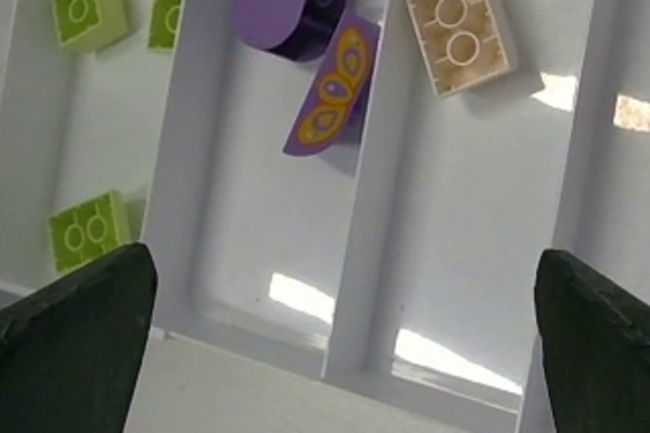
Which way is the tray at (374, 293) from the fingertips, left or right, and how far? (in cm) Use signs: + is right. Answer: +0.7
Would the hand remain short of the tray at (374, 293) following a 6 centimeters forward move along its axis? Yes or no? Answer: yes
